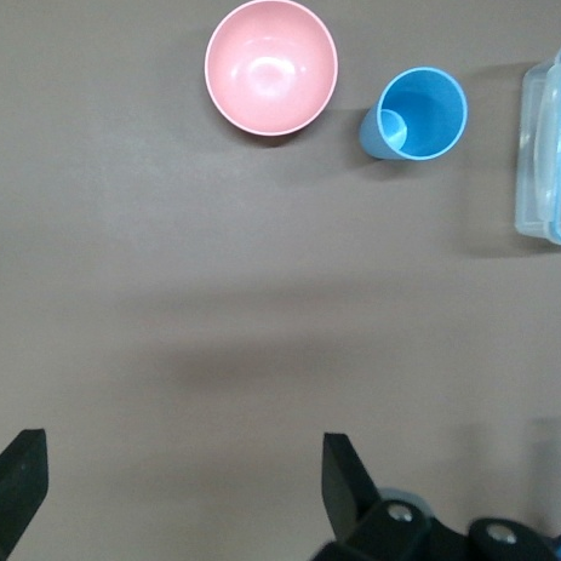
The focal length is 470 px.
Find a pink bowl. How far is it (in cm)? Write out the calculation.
Position in the image: (272, 57)
Opposite edges: (205, 66), (337, 66)
Apparent size = 337 - 205 = 132 px
Physical size ~ 13.5 cm
Depth = focal length * physical size / apparent size = 470 * 13.5 / 132 = 48.1 cm
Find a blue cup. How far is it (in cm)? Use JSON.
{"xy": [417, 119], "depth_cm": 50.3}
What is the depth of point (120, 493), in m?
0.584
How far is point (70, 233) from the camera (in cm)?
54.7
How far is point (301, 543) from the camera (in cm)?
59.2
